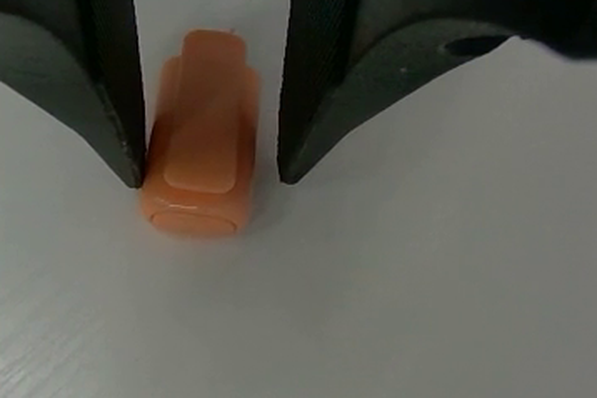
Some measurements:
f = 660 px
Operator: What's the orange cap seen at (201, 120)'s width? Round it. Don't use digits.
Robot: two centimetres
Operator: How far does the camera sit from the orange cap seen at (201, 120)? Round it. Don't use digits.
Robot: fourteen centimetres
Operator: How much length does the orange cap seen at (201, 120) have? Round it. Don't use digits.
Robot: five centimetres
